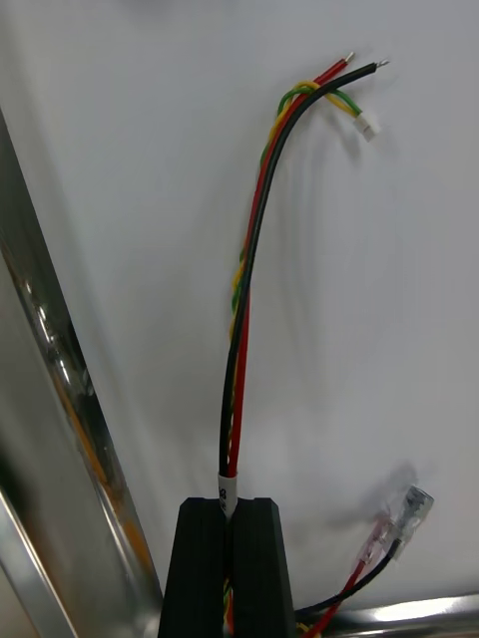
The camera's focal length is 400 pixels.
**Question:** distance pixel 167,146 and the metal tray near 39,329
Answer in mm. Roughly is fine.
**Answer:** 59

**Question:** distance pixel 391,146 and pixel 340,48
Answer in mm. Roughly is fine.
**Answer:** 25

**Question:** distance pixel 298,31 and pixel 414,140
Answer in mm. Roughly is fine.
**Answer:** 36

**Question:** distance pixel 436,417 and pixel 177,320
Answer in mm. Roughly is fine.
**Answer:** 84

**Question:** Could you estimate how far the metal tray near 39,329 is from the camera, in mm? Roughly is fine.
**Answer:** 106

